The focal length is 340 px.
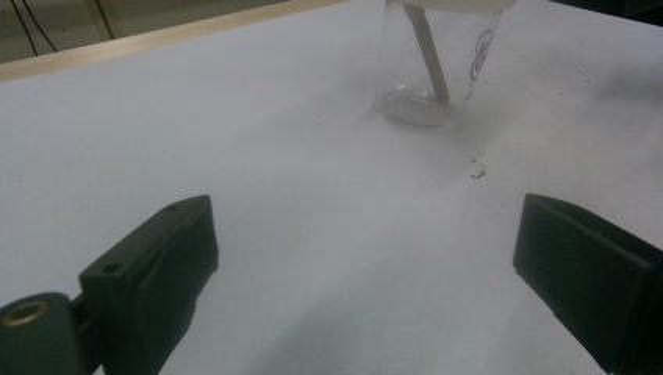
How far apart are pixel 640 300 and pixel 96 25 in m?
1.535

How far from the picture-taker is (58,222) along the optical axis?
7.03 inches

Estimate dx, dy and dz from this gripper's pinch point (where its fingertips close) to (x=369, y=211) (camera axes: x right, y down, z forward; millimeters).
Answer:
(12, 6, 79)

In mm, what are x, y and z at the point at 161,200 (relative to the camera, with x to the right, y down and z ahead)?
(-97, 7, 192)

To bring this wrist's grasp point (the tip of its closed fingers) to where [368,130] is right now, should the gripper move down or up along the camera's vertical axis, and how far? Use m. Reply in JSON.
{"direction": "up", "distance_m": 0.049}

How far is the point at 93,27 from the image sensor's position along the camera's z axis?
1174mm

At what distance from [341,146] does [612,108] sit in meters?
0.238

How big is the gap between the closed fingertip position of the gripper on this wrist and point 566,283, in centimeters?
5.9

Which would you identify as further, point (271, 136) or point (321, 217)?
point (271, 136)

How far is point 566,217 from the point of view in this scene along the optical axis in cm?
7.6

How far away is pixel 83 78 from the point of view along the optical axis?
28.2cm

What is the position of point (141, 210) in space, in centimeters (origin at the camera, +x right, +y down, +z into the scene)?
(-10.5, 1.2, 18.7)

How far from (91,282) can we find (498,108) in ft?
0.962

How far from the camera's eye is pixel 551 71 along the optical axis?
1.080 feet

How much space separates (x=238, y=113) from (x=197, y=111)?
3.1cm

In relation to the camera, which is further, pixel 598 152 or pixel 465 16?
pixel 598 152

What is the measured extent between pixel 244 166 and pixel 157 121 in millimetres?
85

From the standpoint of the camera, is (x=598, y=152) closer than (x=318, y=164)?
No

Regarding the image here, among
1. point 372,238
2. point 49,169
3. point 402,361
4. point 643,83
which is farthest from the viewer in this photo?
point 643,83

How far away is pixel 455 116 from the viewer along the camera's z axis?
25.0cm

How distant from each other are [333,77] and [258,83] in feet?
0.216

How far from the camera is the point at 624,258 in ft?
0.209

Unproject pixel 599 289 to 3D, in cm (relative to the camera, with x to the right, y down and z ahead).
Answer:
(5.5, 2.1, 6.9)

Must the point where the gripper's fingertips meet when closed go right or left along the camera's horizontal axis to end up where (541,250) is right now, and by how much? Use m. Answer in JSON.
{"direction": "right", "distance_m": 0.042}

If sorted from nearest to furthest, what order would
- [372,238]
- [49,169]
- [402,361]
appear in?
[402,361] → [372,238] → [49,169]

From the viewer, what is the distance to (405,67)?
0.223 metres

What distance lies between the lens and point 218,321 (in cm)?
14.6
